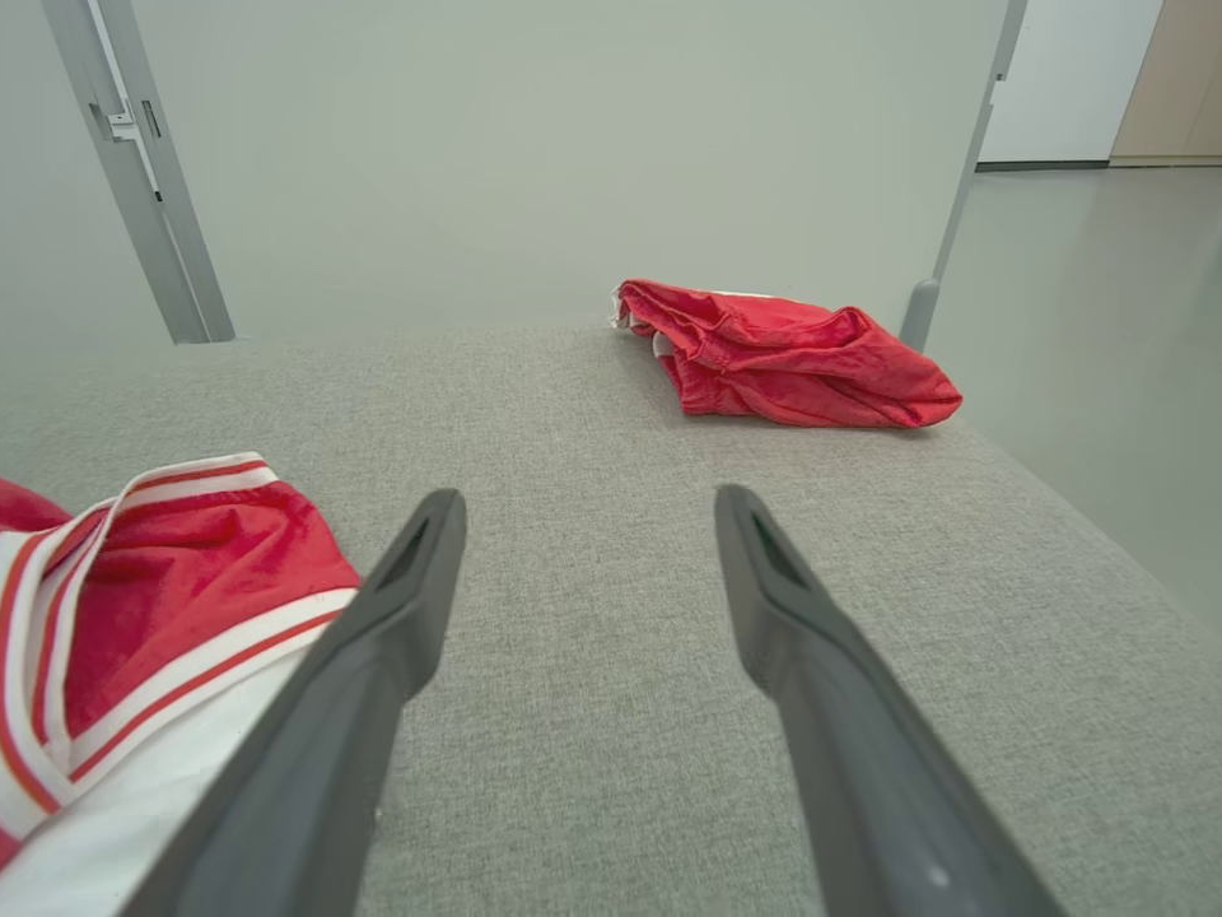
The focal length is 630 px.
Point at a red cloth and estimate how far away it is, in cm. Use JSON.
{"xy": [789, 361], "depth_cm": 31.1}
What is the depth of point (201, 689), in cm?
19.1
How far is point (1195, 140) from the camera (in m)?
3.06
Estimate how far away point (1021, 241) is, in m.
2.46
